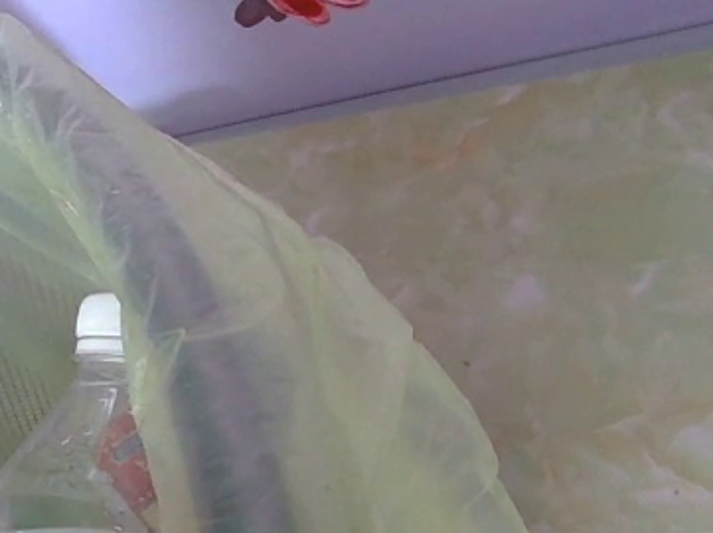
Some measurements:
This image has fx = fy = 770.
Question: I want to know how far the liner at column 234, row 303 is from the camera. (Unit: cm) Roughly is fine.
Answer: 7 centimetres

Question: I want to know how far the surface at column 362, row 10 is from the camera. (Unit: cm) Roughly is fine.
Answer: 40 centimetres

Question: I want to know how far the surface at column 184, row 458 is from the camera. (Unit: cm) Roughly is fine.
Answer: 7 centimetres

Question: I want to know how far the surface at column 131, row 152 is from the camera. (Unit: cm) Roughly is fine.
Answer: 8 centimetres

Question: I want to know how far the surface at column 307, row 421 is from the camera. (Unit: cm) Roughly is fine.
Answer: 7 centimetres

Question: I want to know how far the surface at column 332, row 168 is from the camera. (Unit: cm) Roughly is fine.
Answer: 44 centimetres

